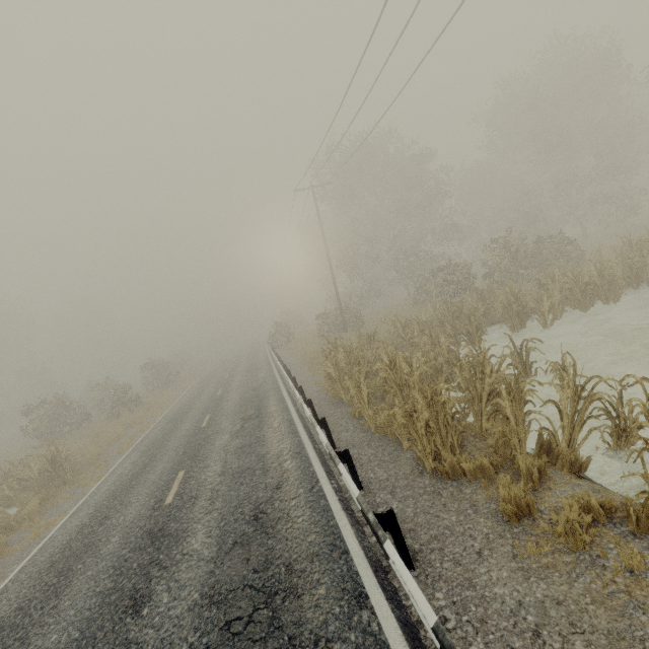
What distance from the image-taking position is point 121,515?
816 cm

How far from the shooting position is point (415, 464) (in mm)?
6418

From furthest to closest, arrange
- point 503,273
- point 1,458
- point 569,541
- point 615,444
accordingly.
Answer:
point 1,458
point 503,273
point 615,444
point 569,541

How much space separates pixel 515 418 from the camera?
555 centimetres

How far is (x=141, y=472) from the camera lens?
35.6 ft

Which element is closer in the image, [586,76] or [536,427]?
[536,427]

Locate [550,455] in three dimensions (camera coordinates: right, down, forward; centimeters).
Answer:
(391, 227, 562)

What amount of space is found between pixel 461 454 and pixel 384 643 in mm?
3581

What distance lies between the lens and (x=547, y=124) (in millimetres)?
26859

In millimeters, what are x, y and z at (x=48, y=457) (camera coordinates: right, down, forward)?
(-11383, 5493, 13367)

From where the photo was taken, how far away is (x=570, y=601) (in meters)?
3.29

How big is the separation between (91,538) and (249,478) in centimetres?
387

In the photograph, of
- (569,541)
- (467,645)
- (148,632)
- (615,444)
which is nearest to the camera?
(467,645)

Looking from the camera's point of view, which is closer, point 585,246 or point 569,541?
point 569,541

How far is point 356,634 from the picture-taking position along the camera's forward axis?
3.53 m

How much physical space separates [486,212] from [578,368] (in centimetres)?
3173

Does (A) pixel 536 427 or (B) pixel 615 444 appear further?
(A) pixel 536 427

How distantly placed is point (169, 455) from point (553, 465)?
442 inches

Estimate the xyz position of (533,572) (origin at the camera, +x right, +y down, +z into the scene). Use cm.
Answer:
(238, 282, 369)

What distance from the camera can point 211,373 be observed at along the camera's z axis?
31.5 m

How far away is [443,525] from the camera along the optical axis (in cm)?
475

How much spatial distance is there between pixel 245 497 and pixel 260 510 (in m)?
0.77
